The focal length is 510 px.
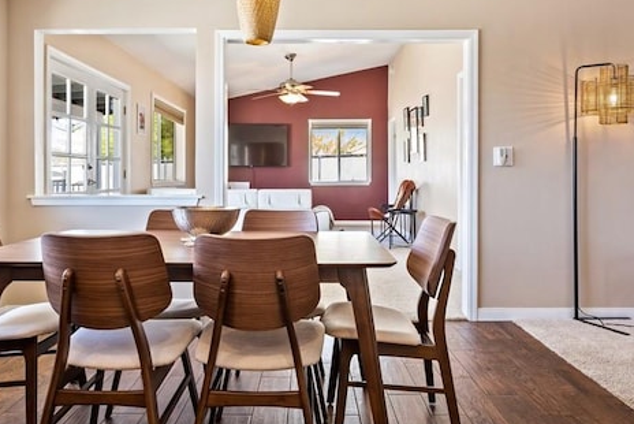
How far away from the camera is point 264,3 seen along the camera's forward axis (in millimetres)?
1978

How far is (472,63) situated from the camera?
3634mm

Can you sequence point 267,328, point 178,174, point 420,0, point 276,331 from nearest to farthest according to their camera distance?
point 267,328
point 276,331
point 420,0
point 178,174

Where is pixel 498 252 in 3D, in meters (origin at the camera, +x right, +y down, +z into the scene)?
(1.32, 0.29, 3.70)

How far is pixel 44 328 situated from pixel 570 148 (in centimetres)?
347

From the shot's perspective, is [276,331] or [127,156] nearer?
[276,331]

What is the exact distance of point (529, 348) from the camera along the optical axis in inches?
122

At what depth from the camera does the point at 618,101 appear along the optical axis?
3.42m

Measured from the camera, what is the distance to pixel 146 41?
5486 millimetres

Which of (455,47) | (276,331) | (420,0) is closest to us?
(276,331)

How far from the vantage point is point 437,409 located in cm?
227

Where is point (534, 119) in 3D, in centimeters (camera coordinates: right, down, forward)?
(158, -67, 365)

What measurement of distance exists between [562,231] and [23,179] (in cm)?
394

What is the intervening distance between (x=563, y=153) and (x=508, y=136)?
0.42 metres

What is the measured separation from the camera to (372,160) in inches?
395

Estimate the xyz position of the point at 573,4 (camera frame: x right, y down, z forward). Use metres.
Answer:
(1.85, -1.49, 3.62)

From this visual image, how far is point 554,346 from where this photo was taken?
3.12 meters

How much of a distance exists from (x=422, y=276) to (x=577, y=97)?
7.90ft

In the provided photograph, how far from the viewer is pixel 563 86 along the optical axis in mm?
3637

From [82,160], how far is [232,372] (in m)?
3.34

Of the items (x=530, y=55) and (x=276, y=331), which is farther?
(x=530, y=55)

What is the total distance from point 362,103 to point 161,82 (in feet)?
13.7

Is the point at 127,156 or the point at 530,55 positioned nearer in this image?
the point at 530,55
